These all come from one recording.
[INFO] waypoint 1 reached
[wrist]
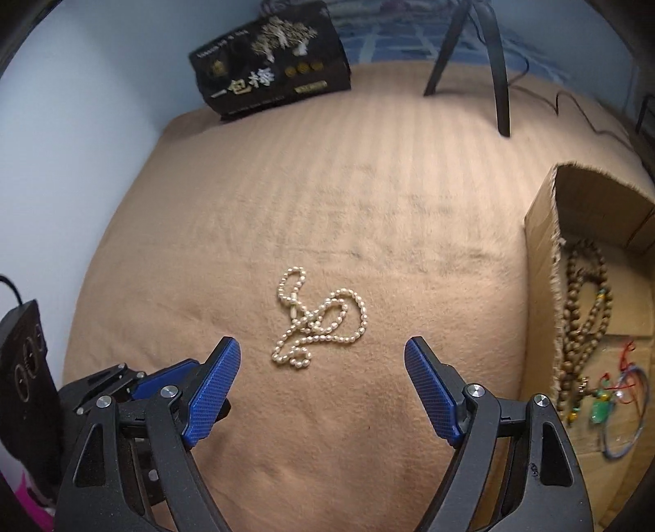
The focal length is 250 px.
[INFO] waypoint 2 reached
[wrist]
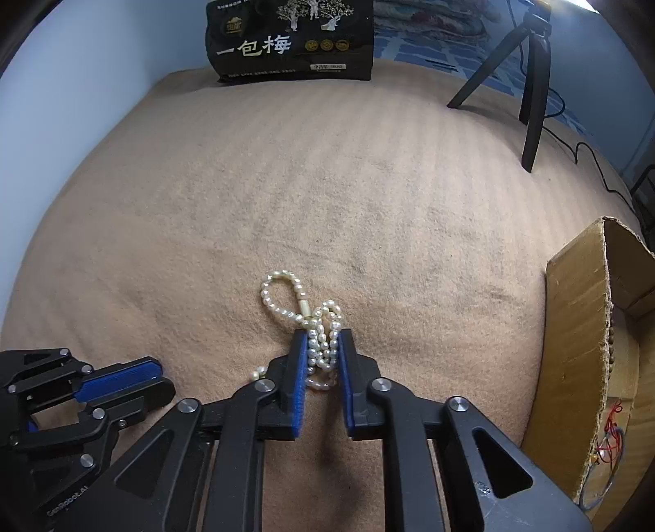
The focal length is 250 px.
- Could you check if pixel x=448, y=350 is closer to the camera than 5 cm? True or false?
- false
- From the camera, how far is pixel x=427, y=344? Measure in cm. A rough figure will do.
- approx. 11 cm
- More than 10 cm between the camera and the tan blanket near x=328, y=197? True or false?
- true
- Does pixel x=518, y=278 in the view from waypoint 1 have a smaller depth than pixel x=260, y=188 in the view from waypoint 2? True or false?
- true
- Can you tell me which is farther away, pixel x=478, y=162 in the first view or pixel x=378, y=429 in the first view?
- pixel x=478, y=162 in the first view
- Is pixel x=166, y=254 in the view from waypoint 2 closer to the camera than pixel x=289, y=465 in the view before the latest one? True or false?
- false
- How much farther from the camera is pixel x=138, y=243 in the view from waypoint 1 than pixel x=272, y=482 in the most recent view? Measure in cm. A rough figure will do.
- 20 cm
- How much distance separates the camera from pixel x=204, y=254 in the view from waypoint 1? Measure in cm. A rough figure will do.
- approx. 23 cm
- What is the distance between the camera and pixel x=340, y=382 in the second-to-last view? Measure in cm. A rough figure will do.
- approx. 14 cm
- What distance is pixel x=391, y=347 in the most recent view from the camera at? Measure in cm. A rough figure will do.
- approx. 12 cm
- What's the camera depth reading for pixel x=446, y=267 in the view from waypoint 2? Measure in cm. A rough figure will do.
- approx. 13 cm
